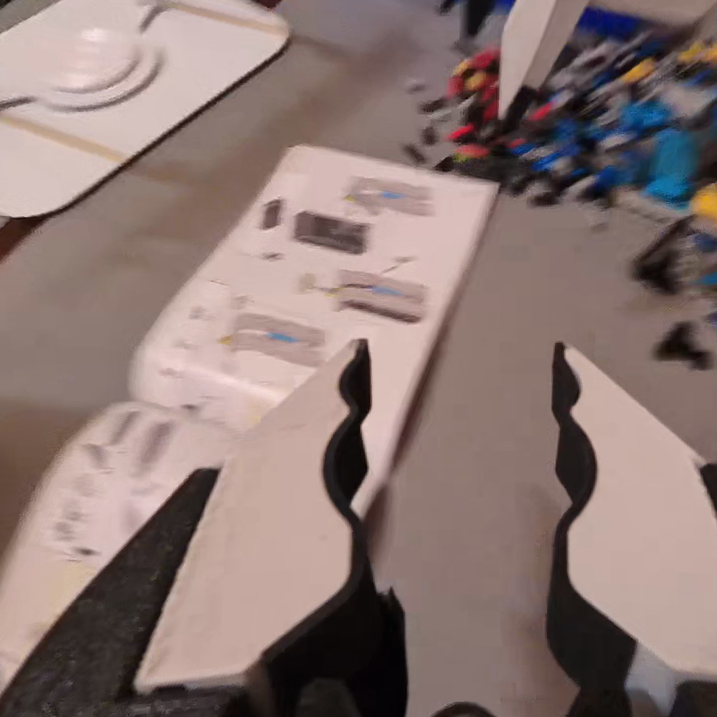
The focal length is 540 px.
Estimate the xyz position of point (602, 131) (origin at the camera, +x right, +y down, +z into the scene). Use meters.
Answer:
(0.153, -0.141, 0.322)

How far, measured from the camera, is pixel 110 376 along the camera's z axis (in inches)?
11.65

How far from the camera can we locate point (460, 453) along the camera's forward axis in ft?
0.789

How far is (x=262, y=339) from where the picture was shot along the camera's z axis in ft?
0.898

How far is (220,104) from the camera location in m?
0.392

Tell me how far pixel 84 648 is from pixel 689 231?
12.34 inches

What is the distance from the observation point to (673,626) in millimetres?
58

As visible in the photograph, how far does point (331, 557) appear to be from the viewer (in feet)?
0.249

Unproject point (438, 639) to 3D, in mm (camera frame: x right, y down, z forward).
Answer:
(33, 112, 204)

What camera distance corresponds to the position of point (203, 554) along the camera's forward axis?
80 mm

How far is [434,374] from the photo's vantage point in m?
0.264

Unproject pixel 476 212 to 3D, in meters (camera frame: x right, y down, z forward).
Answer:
(0.069, -0.082, 0.306)

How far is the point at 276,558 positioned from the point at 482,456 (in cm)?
17.5

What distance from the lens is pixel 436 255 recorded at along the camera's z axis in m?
0.296
